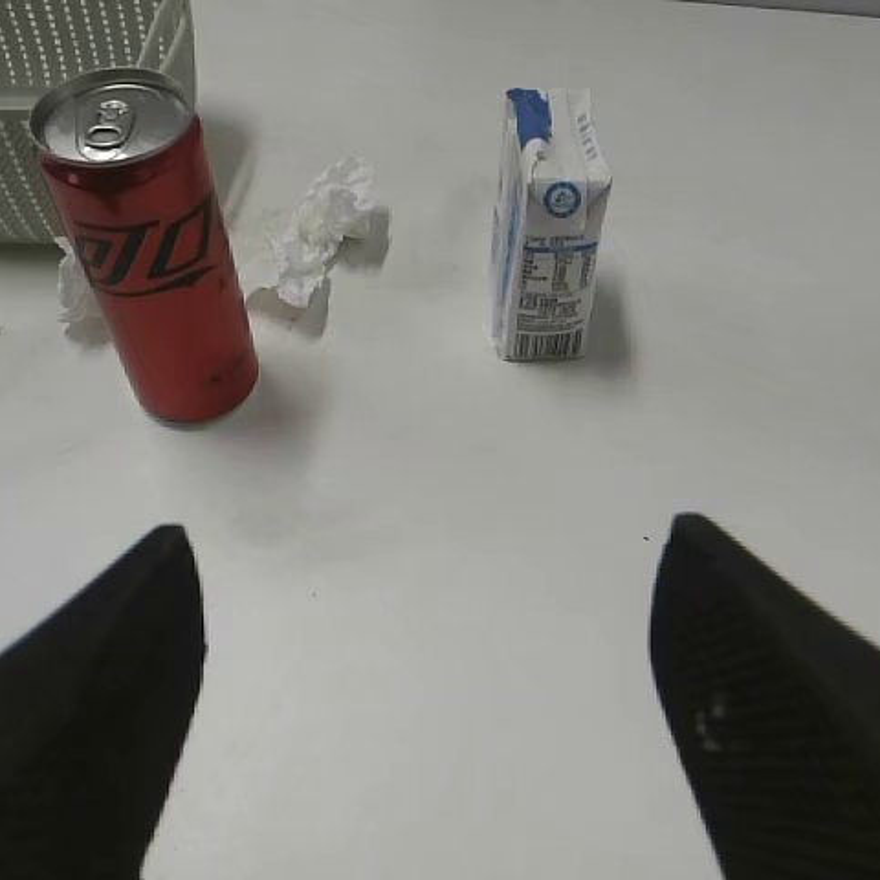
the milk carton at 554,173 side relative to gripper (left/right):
right
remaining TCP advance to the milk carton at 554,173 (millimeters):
248
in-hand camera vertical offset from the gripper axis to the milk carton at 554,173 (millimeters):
up by 12
